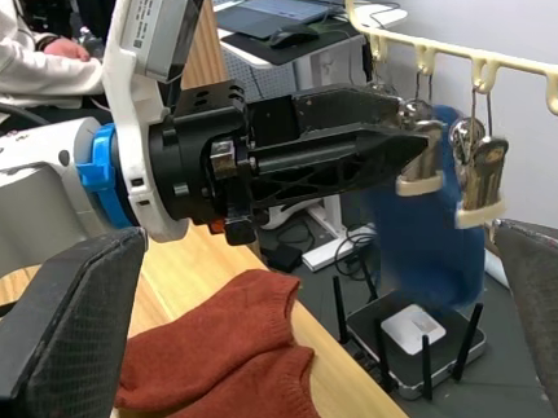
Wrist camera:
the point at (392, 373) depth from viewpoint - 1.02 metres
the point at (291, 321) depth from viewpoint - 0.43 metres
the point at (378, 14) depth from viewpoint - 1.12 metres
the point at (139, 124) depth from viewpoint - 0.21 metres
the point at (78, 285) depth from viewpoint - 0.08 metres
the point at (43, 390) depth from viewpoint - 0.06 metres
